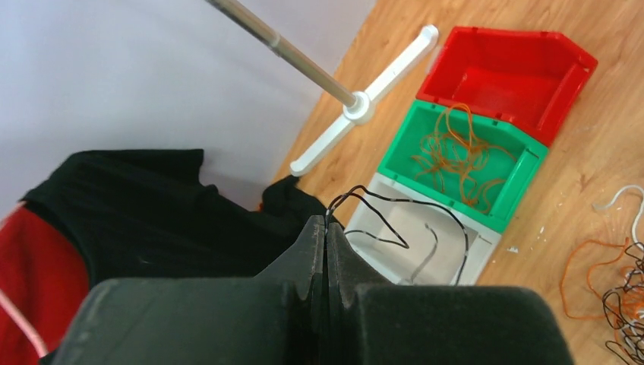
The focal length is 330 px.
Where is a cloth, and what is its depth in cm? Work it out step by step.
Pixel: (150, 224)
Edge pixels: (47, 221), (321, 203)
Size in pixels = sqrt((321 - 47)^2 + (221 - 203)^2) = 275 px
Physical size ≈ 40.7 cm
Depth = focal length * physical size / size in pixels = 330 * 40.7 / 275 = 48.8 cm
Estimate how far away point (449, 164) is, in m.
0.493
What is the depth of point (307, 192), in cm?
66.7
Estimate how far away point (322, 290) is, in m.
0.077
